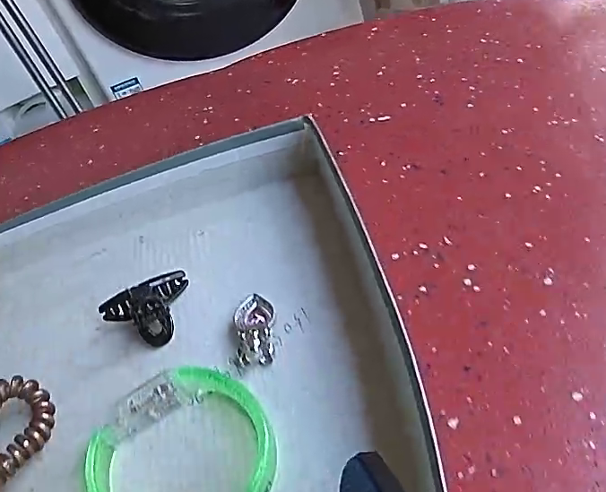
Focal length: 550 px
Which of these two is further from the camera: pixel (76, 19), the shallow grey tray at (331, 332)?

pixel (76, 19)

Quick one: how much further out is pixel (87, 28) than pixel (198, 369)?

0.830 meters

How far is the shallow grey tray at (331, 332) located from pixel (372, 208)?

0.077 meters

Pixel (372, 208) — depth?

0.277 meters

